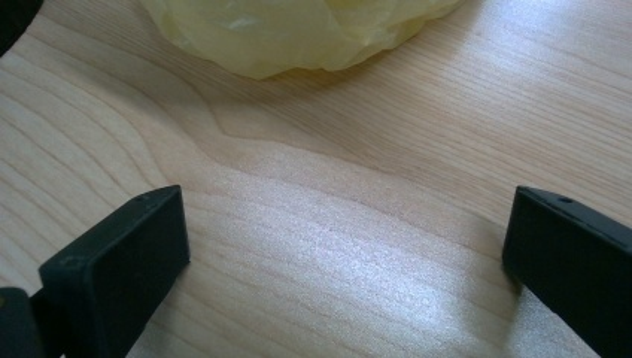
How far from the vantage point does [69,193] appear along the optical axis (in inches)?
4.18

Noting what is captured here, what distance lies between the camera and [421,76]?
128 millimetres

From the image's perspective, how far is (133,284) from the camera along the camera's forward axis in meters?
0.06

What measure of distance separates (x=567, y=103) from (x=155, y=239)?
0.15 m

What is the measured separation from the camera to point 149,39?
13.8cm

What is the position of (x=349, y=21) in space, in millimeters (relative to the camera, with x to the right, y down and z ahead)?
(11, -51, 104)

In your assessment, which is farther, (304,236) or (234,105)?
(234,105)

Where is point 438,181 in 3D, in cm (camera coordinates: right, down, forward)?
(4.1, 0.1, 10.8)

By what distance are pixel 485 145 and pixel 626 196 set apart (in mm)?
46

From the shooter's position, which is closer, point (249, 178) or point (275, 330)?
point (275, 330)

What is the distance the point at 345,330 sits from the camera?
0.09m

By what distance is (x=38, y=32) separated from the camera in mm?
140

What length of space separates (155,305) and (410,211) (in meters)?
0.07

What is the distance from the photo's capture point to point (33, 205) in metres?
0.10

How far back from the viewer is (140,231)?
0.212 ft

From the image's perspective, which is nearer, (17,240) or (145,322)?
(145,322)

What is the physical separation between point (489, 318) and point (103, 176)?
0.13 m

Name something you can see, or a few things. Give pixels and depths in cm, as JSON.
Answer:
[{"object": "thin yellow bag", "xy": [298, 30], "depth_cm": 9.8}]
